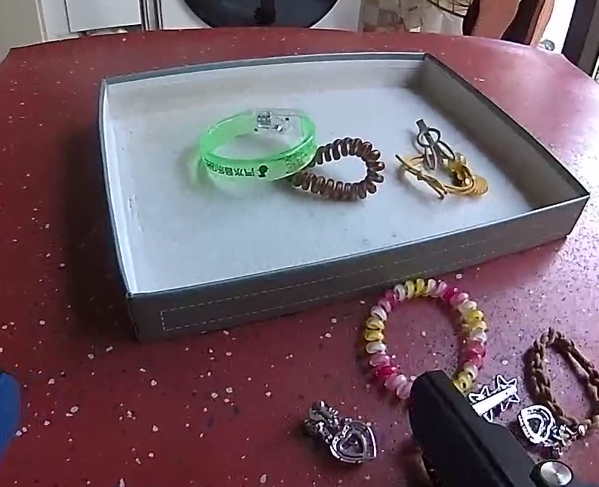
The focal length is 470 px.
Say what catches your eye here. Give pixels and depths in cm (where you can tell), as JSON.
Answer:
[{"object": "silver clip", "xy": [429, 141], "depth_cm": 33.2}, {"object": "small heart-shaped silver charm", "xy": [346, 435], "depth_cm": 18.0}, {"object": "translucent green bangle", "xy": [259, 150]}, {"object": "brown spiral hair tie", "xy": [340, 174]}]

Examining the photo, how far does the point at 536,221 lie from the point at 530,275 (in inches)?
1.30

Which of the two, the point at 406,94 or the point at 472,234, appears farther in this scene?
the point at 406,94

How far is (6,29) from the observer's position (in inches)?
31.68

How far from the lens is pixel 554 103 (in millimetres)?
457

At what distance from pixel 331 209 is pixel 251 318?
3.67 inches

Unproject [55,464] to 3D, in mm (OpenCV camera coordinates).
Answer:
(-96, 93, 157)

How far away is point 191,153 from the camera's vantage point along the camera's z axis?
30.5 cm

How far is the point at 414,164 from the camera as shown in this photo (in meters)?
0.32

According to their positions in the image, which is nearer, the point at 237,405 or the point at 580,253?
the point at 237,405

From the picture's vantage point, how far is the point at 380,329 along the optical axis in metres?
0.22

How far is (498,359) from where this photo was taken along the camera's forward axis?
221 mm

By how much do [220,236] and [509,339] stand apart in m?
0.17

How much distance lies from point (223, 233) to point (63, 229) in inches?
3.83

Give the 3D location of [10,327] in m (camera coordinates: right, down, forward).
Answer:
(-0.143, 0.044, 0.199)

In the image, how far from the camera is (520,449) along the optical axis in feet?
0.27

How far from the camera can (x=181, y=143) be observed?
1.030ft

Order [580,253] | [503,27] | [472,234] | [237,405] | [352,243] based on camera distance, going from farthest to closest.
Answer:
1. [503,27]
2. [580,253]
3. [352,243]
4. [472,234]
5. [237,405]
